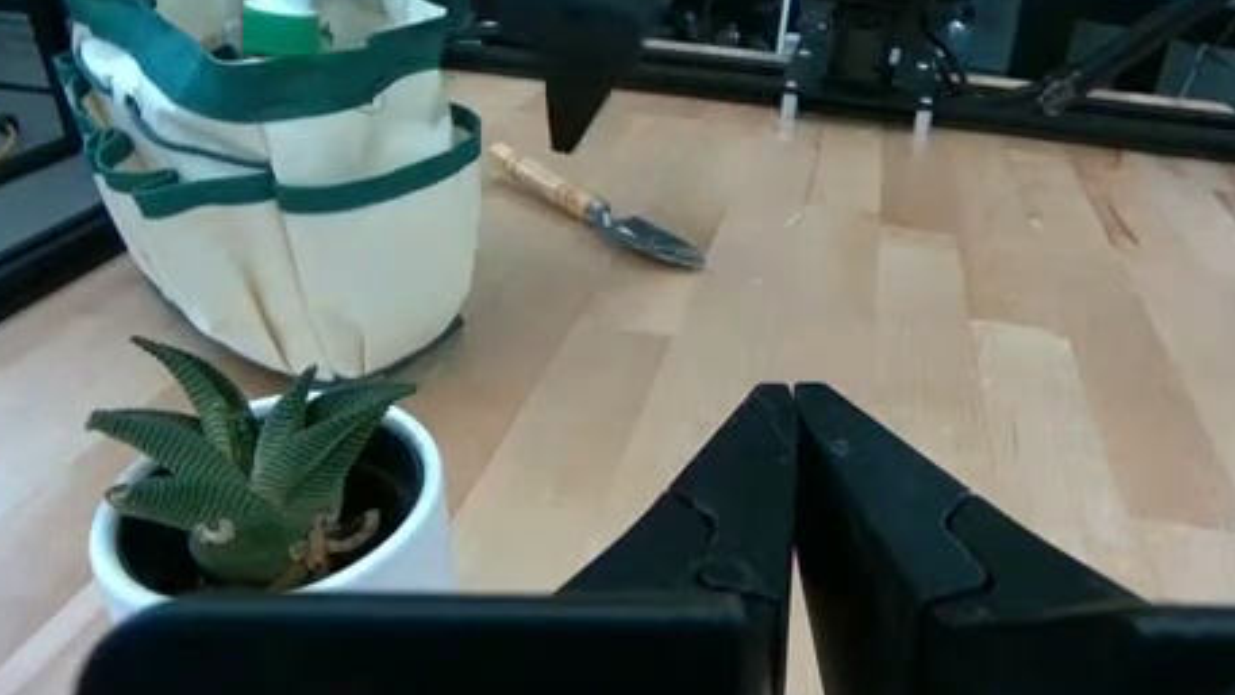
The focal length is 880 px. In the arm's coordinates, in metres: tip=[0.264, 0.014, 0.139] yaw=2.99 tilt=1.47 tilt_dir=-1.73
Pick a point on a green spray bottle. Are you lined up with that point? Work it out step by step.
Green spray bottle: at (295, 4)
Where the gripper would land, going straight down: below the picture
Error right in the picture: about -0.152 m
Error up in the picture: about 0.216 m
Picture right, in the arm's axes = (cos(yaw), sin(yaw)) = (cos(2.99), sin(2.99)) = (-0.989, 0.151)
Picture up, in the arm's axes = (-sin(yaw), cos(yaw)) = (-0.151, -0.989)
Move = error right * picture right + error up * picture up = -0.152 * (-0.989, 0.151) + 0.216 * (-0.151, -0.989) = (0.118, -0.237) m
Goal = tip + move = (0.264, 0.014) + (0.118, -0.237) = (0.382, -0.223) m
Length of the move = sqrt(0.118^2 + (-0.237)^2) = 0.265 m
Lined up (within 0.02 m)? 0.265 >= 0.02, so no
